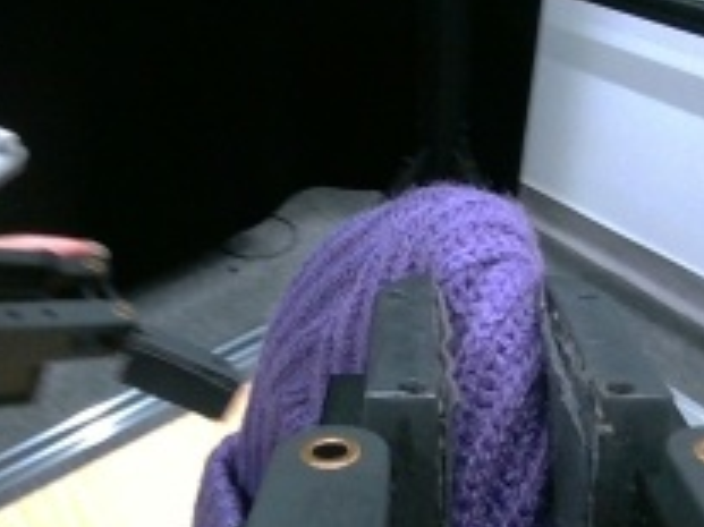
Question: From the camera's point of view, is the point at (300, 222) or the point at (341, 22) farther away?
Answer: The point at (300, 222).

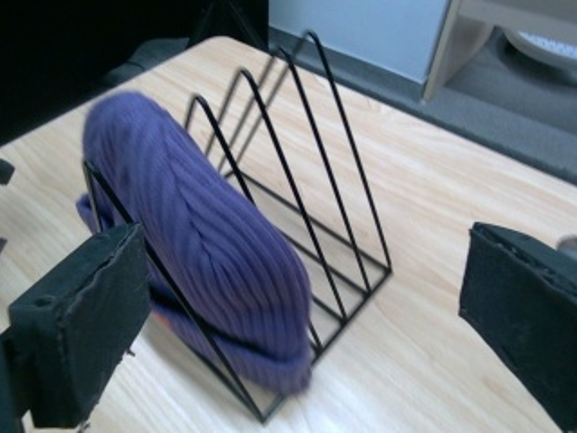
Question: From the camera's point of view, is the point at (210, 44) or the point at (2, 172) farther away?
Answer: The point at (210, 44).

